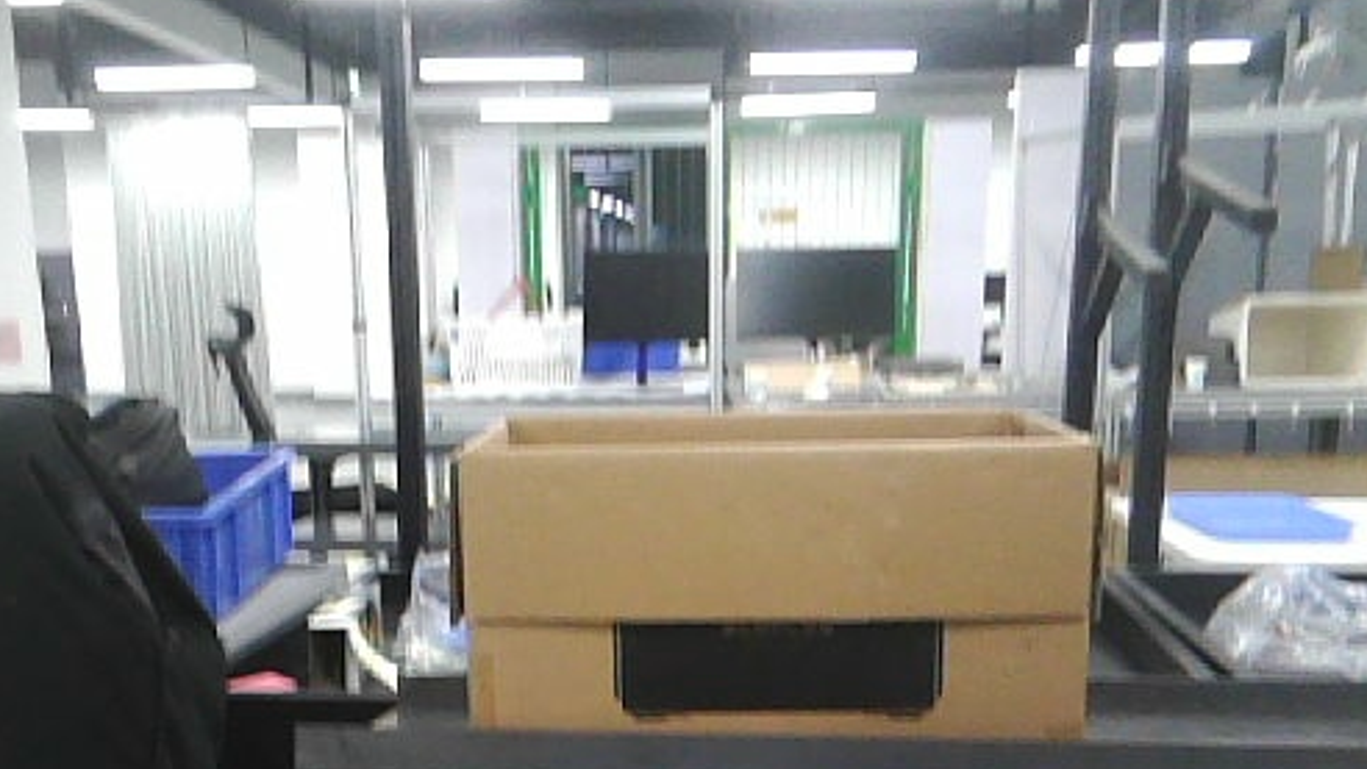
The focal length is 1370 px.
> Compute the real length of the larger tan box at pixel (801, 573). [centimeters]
Somewhere around 44.9 cm.
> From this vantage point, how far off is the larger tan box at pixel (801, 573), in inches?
Roughly 38.8 in from the viewpoint.
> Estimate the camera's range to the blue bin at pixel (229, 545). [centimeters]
169.4 cm, roughly.
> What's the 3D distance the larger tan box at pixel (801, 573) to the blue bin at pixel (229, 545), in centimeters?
The distance is about 92.8 cm.
